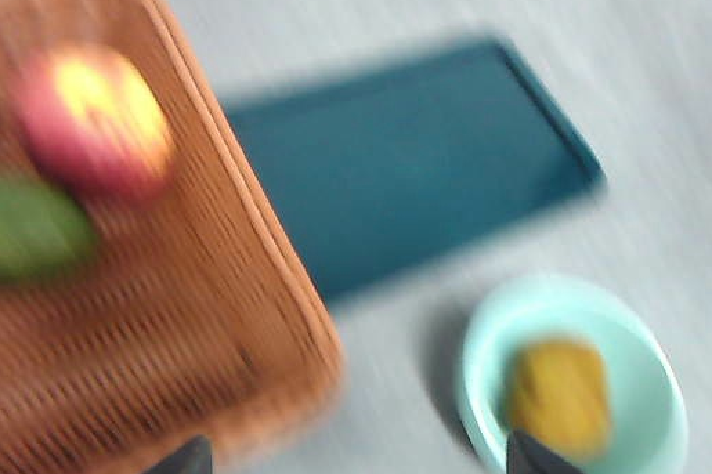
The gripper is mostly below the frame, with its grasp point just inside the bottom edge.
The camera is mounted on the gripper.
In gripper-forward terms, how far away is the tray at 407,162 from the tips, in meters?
roughly 0.325 meters
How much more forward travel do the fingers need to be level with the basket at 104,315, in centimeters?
roughly 19.9 centimeters
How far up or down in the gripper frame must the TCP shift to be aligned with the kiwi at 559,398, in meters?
down: 0.094 meters
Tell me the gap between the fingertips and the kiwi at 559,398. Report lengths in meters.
roughly 0.235 meters
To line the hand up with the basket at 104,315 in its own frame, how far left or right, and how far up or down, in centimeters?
left: 13.5 centimeters; down: 5.1 centimeters
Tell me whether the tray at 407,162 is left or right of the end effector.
right
